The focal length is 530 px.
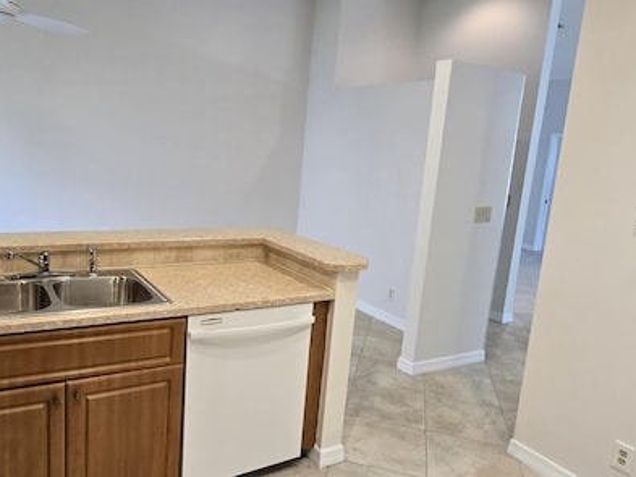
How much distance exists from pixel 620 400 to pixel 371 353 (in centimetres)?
189

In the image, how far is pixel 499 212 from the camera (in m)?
3.85

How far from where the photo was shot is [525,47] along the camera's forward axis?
15.6 feet

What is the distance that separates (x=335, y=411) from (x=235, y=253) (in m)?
0.89

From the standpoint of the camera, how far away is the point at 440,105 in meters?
3.36

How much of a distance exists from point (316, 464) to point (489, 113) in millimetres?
2442

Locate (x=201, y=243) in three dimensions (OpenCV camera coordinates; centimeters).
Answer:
(-56, 2, 250)

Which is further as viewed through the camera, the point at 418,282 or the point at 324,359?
the point at 418,282

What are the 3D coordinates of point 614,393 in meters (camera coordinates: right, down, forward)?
(1.19, 0.63, 2.26)

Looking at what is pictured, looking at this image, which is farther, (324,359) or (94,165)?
(94,165)

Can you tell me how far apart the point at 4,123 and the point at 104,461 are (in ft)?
11.4

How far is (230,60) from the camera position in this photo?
5196mm

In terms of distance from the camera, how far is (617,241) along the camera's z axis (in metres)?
2.23

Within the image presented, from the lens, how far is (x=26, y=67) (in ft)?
13.8

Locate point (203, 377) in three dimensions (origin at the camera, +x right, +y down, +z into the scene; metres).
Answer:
(-0.44, 0.53, 2.00)

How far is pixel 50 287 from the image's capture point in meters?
2.01

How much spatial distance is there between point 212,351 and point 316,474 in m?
0.83

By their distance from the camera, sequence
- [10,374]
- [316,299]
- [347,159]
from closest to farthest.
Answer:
1. [10,374]
2. [316,299]
3. [347,159]

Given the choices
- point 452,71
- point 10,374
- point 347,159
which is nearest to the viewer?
point 10,374

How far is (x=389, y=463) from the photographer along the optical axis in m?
2.54

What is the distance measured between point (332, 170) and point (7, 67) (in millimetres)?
3026

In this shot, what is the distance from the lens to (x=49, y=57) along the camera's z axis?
14.0 feet
